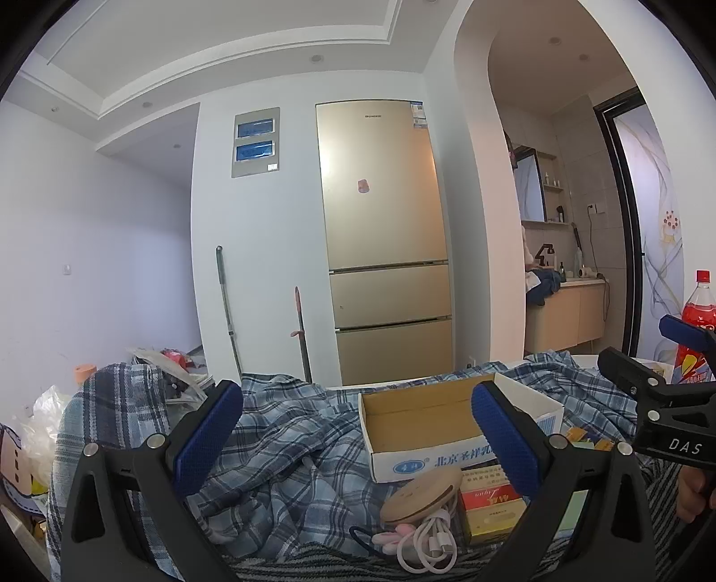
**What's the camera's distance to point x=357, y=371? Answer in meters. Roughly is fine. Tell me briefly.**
Relative to the camera, point x=357, y=371 sits at a depth of 1.2 metres.

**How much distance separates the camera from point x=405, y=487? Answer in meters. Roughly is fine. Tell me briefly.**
Point x=405, y=487 sits 0.2 metres from the camera.

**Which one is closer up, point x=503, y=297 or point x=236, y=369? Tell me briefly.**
Of point x=236, y=369 and point x=503, y=297, the one nearer the lens is point x=503, y=297.

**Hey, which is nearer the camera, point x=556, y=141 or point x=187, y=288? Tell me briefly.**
The nearer to the camera, of point x=556, y=141 and point x=187, y=288, is point x=556, y=141.

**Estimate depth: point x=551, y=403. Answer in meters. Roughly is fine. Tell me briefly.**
The depth of point x=551, y=403 is 0.3 metres.

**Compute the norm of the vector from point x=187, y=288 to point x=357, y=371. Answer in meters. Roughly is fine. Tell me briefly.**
As the crow flies, point x=187, y=288 to point x=357, y=371 is 3.2 metres.

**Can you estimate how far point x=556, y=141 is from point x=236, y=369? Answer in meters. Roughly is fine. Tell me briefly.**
The Euclidean distance from point x=236, y=369 to point x=556, y=141 measures 3.2 metres.

